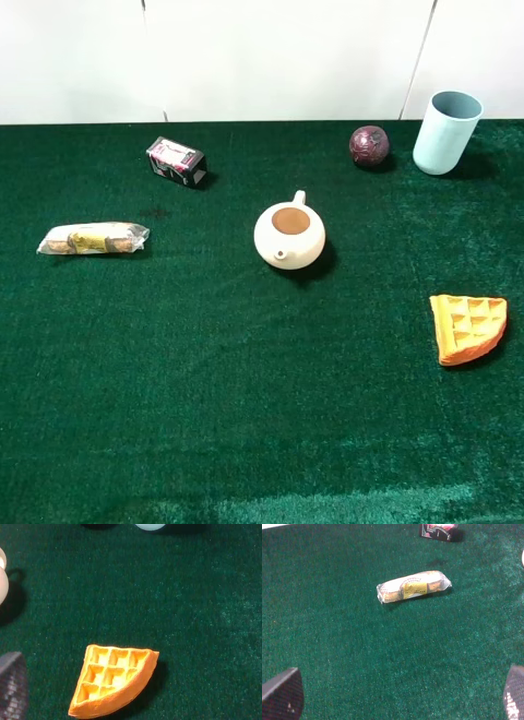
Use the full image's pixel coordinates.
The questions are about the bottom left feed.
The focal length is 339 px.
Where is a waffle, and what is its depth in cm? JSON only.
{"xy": [114, 679], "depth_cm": 37.2}
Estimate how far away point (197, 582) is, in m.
0.495
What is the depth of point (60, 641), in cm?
43.5
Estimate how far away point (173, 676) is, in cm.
40.1
